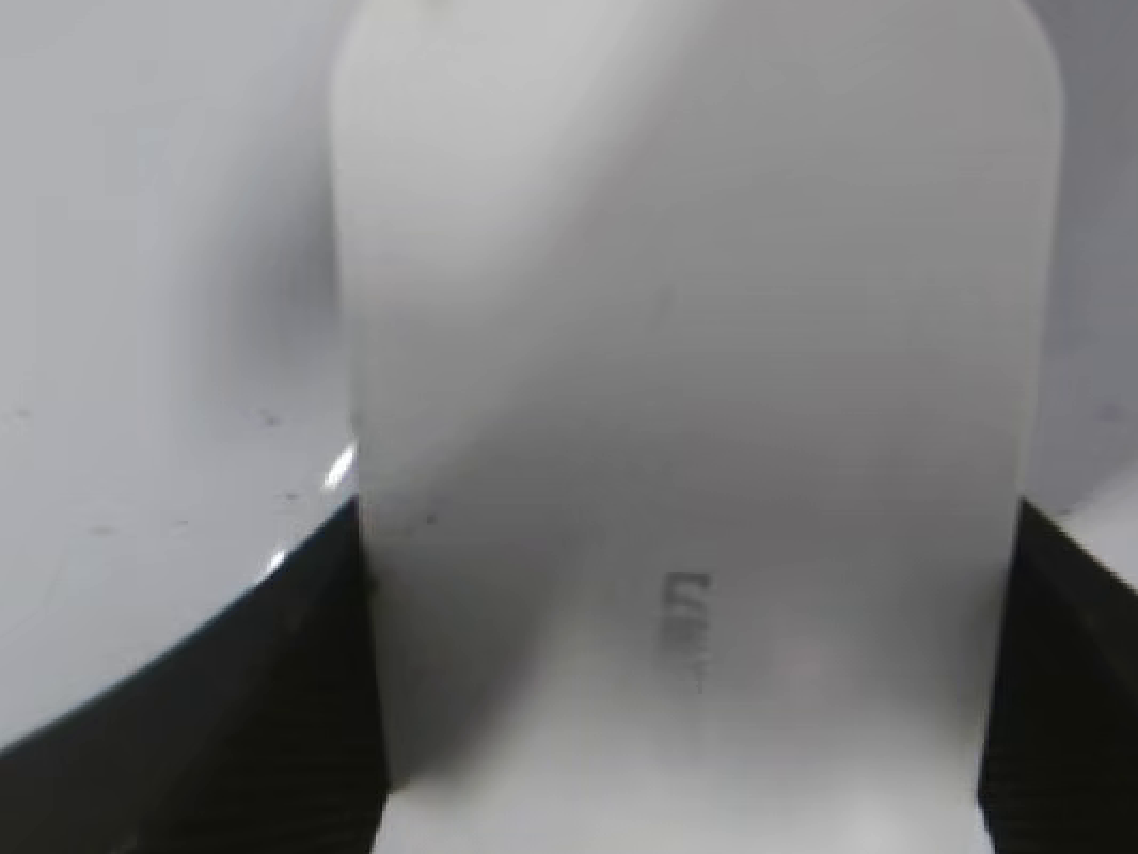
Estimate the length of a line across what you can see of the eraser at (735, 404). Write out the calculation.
Real span ≈ 6.2 cm
Edges: (353, 404), (1032, 404)
Span in pixels = 1032 - 353 = 679 px
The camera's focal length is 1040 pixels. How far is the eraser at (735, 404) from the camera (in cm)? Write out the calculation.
Distance = focal length · real span / span in pixels = 1040 · 6.2 / 679 = 9.5 cm
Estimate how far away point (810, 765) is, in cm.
10.6
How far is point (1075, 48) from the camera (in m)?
0.117
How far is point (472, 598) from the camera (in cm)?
10.3
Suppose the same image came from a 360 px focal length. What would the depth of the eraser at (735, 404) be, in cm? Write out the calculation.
Distance = focal length · real span / span in pixels = 360 · 6.2 / 679 = 3.3 cm
